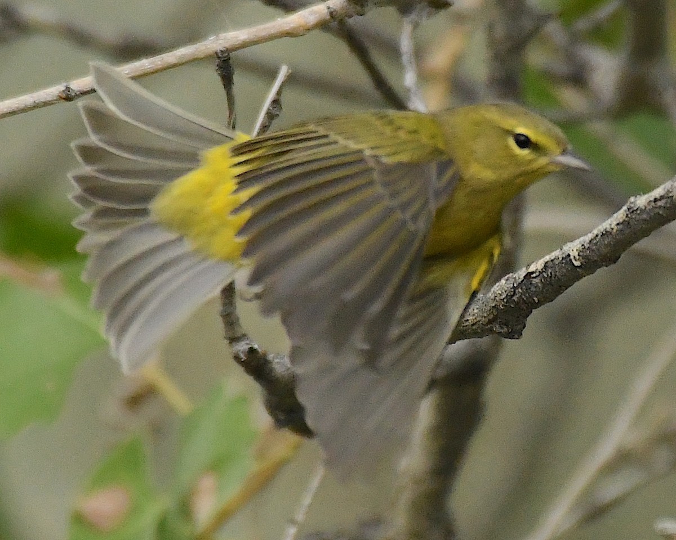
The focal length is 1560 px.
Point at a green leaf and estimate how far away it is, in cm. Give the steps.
Pixel: (216, 446)
Opposite edges: (207, 512), (227, 392)
Size in pixels = sqrt((227 - 207)^2 + (512 - 392)^2) = 122 px
True size: about 3.1 cm
Depth = focal length * true size / size in pixels = 1560 * 3.1 / 122 = 39.6 cm
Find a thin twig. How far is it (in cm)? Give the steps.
Pixel: (411, 65)
Opposite edges: (405, 17), (416, 110)
Size in pixels = sqrt((416 - 405)^2 + (110 - 17)^2) = 94 px
True size: about 2.3 cm
Depth = focal length * true size / size in pixels = 1560 * 2.3 / 94 = 38.2 cm
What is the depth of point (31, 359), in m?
0.402
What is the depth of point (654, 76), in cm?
46.5
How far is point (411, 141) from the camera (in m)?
0.369
